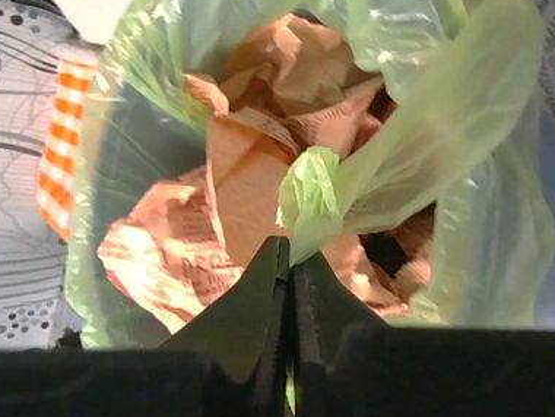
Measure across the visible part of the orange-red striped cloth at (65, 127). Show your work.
True span ≈ 23.7 cm
Edges: (50, 226), (78, 51)
Span in the image = √((78 - 50)² + (226 - 51)²) = 177 px
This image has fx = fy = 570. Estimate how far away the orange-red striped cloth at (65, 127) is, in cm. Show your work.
Depth = focal length × true span / span in the image = 570 × 23.7 / 177 = 76.3 cm
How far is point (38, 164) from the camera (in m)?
0.844
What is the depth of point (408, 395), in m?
0.032
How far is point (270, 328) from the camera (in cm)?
8.7
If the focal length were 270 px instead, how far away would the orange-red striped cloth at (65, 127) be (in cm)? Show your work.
Depth = focal length × true span / span in the image = 270 × 23.7 / 177 = 36.2 cm
